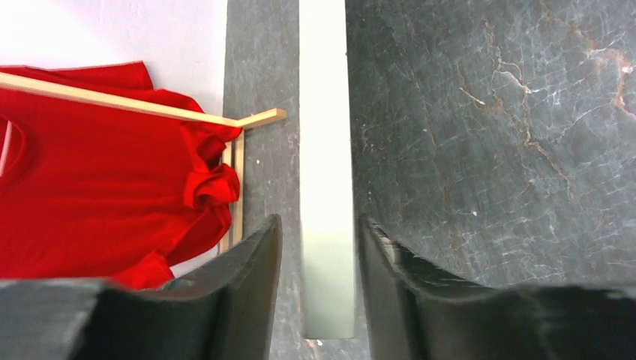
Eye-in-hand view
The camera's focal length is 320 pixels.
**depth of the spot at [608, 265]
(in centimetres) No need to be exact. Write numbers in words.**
twenty-five centimetres

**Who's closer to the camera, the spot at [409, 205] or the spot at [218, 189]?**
the spot at [409, 205]

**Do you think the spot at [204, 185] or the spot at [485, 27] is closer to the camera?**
the spot at [485, 27]

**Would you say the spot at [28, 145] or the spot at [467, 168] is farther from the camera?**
the spot at [28, 145]

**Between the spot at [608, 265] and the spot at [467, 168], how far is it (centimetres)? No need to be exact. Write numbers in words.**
thirteen centimetres

